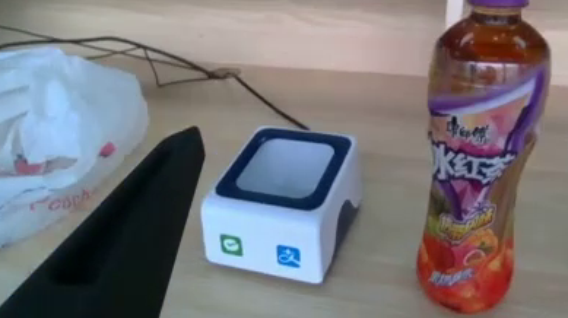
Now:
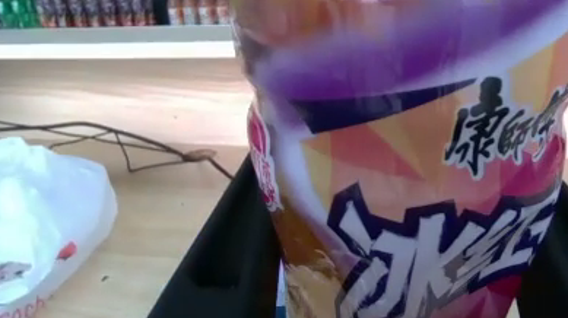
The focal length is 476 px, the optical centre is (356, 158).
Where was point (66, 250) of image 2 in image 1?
[106, 149]
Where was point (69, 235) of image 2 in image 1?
[108, 136]
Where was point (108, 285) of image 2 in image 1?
hidden
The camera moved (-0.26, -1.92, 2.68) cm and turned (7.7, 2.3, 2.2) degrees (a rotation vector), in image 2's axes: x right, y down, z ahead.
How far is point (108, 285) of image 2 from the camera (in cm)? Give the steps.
Same point in image 1: hidden, so can't triangulate
Estimated depth ~ 42.2 cm
